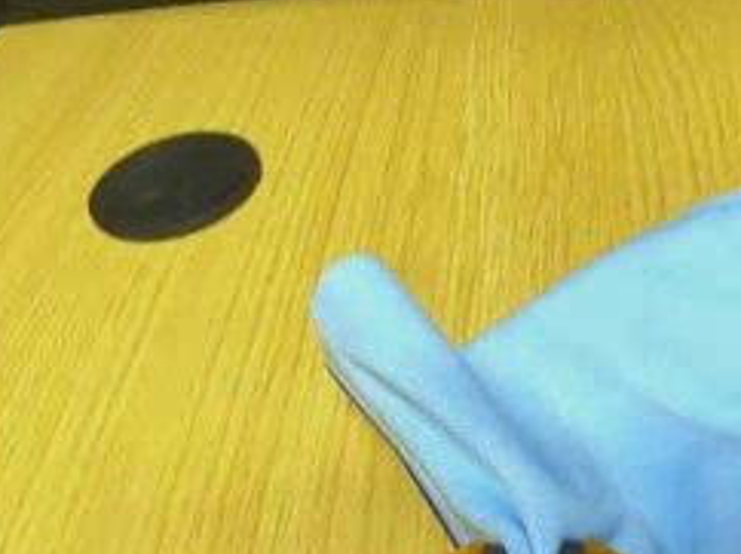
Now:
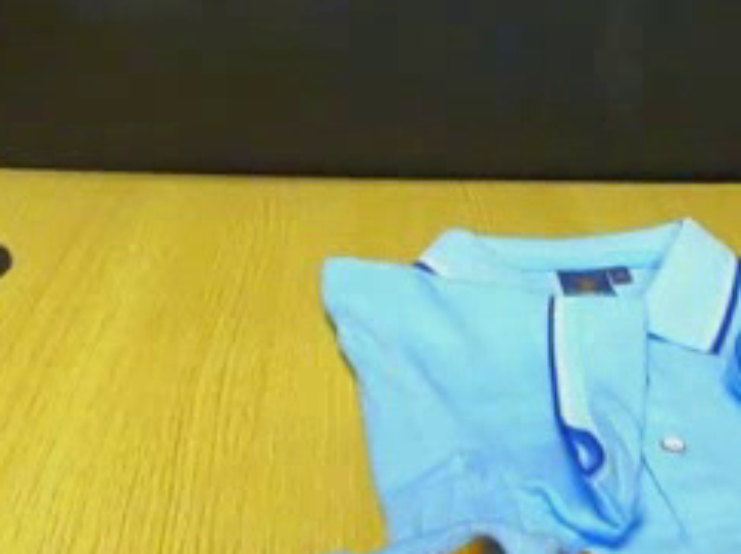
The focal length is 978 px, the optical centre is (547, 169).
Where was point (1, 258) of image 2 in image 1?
[242, 162]
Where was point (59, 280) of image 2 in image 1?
[346, 184]
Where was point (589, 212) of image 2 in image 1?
out of view
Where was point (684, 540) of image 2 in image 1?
out of view
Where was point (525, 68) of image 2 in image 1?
out of view
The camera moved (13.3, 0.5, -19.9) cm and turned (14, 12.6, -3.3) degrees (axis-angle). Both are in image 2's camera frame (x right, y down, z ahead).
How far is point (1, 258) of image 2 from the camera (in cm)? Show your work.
In image 1: (242, 162)
Lens distortion: too large to triangulate
Depth ≈ 45.7 cm
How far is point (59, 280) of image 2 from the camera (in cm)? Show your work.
In image 1: (346, 184)
Lens distortion: too large to triangulate
Depth ≈ 44.3 cm
